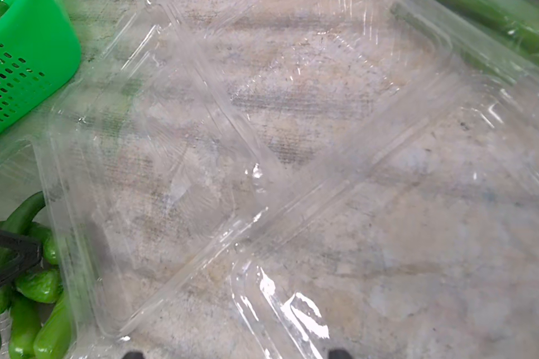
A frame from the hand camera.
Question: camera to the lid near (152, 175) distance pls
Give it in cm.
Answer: 30.5 cm.

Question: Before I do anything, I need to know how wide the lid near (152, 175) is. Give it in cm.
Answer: 17.8 cm.

